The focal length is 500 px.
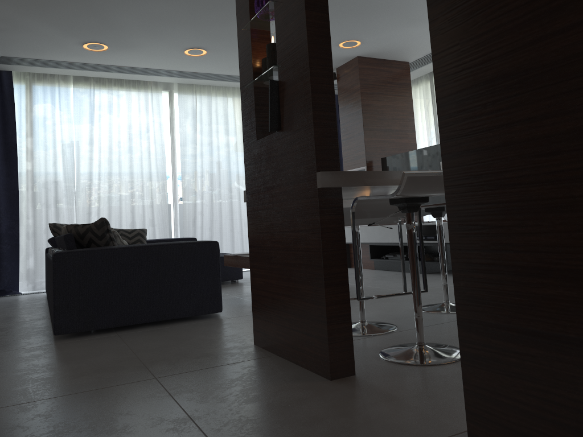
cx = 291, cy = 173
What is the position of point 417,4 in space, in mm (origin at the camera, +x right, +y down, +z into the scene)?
(1175, -1587, 4708)

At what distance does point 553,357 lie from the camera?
1032mm

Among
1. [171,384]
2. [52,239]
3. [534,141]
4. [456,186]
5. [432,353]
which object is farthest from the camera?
[52,239]

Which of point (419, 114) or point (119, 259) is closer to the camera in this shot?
point (119, 259)

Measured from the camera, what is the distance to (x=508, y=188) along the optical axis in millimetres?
1126

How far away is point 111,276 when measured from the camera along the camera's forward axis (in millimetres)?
3020

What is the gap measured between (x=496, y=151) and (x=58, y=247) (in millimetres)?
3932

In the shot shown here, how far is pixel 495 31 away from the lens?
1.15 metres

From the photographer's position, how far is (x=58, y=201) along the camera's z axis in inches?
234

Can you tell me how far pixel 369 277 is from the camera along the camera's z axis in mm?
5068

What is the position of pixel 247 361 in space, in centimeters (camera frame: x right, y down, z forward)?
(-19, 81, 216)

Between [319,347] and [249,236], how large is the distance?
0.76 m

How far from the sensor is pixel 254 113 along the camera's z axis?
243cm

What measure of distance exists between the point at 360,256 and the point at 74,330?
5.56 ft

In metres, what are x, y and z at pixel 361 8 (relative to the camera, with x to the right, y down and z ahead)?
(0.65, -1.55, 4.72)

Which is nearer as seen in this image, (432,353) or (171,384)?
(171,384)

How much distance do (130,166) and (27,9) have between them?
2.44m

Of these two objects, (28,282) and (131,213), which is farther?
(131,213)

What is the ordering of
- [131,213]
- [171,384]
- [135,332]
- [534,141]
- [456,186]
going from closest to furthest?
[534,141], [456,186], [171,384], [135,332], [131,213]

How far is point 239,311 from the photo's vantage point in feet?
11.4

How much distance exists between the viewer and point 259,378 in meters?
1.91

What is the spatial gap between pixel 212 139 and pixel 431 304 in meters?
4.35

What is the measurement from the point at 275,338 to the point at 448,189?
126 cm
